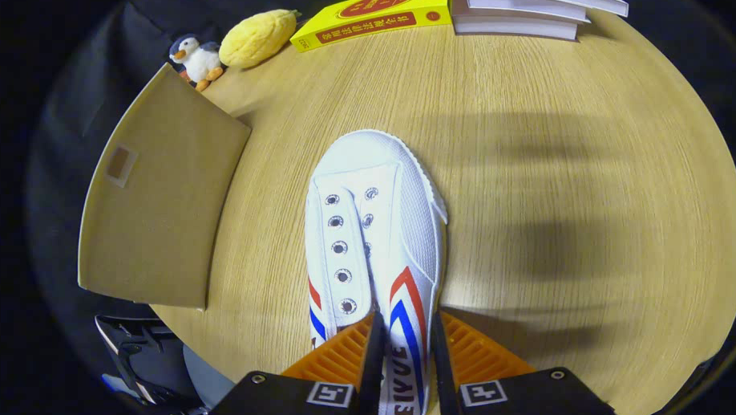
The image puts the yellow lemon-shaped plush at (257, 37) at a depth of 0.37 m.
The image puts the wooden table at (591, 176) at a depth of 0.13 m.
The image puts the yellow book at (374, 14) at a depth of 0.29 m.
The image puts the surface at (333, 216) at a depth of 0.16 m.
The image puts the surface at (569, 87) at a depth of 0.16 m.
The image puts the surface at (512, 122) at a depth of 0.18 m.
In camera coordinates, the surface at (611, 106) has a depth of 0.14 m.
